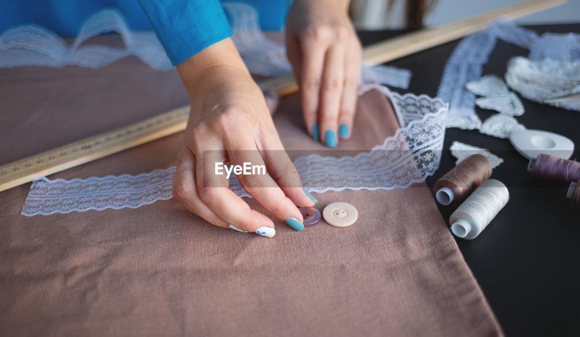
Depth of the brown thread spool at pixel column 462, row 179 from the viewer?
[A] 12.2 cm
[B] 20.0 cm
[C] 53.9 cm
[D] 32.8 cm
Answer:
[D] 32.8 cm
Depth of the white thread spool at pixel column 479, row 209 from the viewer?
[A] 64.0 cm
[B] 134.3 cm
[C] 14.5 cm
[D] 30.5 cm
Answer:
[D] 30.5 cm
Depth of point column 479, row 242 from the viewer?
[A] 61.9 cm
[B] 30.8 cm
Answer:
[B] 30.8 cm
